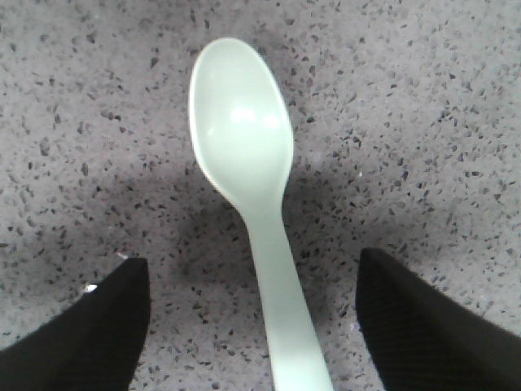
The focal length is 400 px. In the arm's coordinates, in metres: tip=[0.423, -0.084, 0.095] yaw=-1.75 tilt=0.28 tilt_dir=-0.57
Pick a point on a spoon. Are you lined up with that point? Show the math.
Spoon: pixel (241, 132)
Spot straight below the gripper: (239, 248)
Gap right in the picture ~ -0.001 m
Gap up in the picture ~ 0.044 m
Picture right, in the arm's axes = (cos(yaw), sin(yaw)) = (cos(-1.75), sin(-1.75)) = (-0.178, -0.984)
Picture up, in the arm's axes = (-sin(yaw), cos(yaw)) = (0.984, -0.178)
Move = gap right * picture right + gap up * picture up = -0.001 * (-0.178, -0.984) + 0.044 * (0.984, -0.178) = (0.043, -0.007) m
New position = tip + move = (0.423, -0.084) + (0.043, -0.007) = (0.466, -0.091) m
Distance to move = sqrt(0.043**2 + (-0.007)**2) = 0.044 m
Lined up (within 0.02 m)? 0.044 >= 0.02, so no
